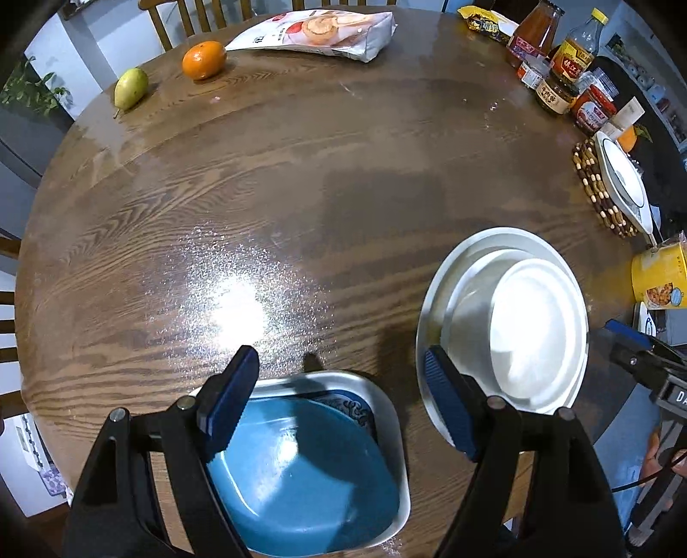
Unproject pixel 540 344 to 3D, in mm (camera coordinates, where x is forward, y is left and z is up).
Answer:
(118, -113, -37)

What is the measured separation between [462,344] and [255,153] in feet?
0.72

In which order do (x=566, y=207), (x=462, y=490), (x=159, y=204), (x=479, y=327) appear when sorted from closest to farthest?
(x=479, y=327), (x=462, y=490), (x=159, y=204), (x=566, y=207)

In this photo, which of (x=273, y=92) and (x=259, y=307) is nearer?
(x=259, y=307)

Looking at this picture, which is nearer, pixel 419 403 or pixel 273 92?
pixel 419 403

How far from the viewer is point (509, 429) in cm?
5.7

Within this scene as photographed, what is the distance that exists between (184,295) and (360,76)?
29.8 centimetres

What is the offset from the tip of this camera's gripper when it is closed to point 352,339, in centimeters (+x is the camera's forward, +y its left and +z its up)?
(4.7, -0.5, -0.6)

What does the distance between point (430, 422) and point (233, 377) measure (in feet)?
0.48

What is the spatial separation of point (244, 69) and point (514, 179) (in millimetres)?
352

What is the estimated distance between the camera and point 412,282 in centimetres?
18.9

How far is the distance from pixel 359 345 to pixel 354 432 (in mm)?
64

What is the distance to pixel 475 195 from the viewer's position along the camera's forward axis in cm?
21.0

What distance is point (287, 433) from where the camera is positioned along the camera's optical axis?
12.9 centimetres

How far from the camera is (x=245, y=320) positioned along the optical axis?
177mm

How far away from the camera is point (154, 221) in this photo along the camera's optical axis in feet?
0.62

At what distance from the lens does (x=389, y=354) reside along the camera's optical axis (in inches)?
6.94

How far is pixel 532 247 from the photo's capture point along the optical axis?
0.14 metres

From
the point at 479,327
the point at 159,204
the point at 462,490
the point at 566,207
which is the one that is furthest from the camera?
the point at 566,207

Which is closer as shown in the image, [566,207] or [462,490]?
[462,490]

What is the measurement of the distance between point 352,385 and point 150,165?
287mm

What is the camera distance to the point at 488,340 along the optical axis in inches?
4.30

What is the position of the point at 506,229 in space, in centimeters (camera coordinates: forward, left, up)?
(13.8, -10.0, 3.1)

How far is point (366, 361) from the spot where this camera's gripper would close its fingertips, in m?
0.05

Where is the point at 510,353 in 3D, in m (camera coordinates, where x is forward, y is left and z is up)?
(0.115, -0.087, -0.039)

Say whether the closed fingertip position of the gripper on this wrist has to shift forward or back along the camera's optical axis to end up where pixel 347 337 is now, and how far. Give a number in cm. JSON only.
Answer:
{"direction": "forward", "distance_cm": 4.7}

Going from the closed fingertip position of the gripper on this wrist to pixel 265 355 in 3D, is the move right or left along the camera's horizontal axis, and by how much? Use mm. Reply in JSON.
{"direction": "left", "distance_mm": 55}
